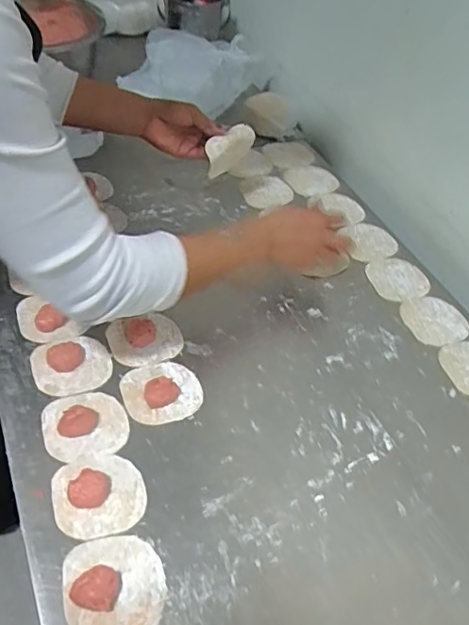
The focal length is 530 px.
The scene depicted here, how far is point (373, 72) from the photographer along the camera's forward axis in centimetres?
109.0

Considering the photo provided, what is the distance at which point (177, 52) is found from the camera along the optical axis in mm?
1007

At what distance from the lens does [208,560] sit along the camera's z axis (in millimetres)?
486

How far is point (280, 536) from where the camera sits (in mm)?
509

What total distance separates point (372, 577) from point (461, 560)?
9.2 centimetres

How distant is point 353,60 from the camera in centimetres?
107.2

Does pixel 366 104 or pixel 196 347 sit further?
pixel 366 104

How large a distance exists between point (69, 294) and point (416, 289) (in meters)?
0.49

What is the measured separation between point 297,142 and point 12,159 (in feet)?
2.16

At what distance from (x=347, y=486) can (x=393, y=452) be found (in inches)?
2.73

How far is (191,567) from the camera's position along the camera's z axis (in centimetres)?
48.0

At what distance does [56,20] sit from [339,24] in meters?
0.55

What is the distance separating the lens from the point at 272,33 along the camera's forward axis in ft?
3.53

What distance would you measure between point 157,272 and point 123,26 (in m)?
0.85

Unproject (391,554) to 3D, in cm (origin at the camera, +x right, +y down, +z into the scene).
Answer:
(14.9, 23.1, 50.9)

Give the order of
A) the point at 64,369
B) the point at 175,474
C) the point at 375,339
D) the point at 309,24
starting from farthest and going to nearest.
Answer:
the point at 309,24 > the point at 375,339 > the point at 64,369 > the point at 175,474

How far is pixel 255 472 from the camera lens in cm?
54.6

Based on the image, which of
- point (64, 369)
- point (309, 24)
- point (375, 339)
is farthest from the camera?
point (309, 24)

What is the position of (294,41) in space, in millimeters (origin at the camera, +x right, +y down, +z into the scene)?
(122, -553, 1082)

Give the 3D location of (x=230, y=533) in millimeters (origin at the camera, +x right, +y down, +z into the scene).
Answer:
(-4, 211, 506)

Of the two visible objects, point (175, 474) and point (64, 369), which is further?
point (64, 369)

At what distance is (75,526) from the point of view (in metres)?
0.49

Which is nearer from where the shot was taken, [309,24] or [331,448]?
[331,448]
